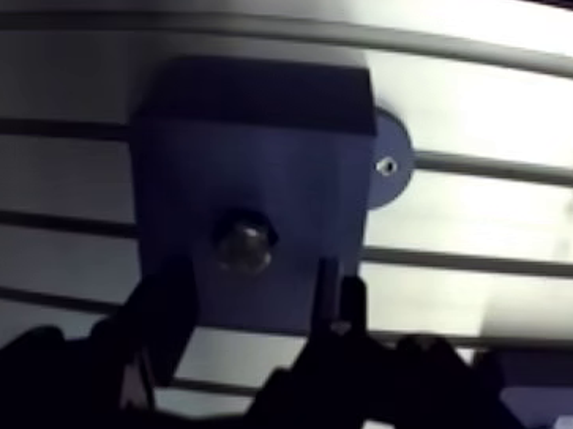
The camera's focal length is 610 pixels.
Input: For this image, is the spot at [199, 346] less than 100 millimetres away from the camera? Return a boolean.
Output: false
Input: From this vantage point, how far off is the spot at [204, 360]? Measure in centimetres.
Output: ~31.9 centimetres
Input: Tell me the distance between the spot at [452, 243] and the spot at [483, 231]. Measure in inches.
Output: ~0.6 inches
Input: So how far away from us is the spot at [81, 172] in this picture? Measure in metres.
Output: ~0.267 metres
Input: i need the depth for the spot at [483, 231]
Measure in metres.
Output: ~0.263 metres
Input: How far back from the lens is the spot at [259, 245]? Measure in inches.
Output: ~7.2 inches
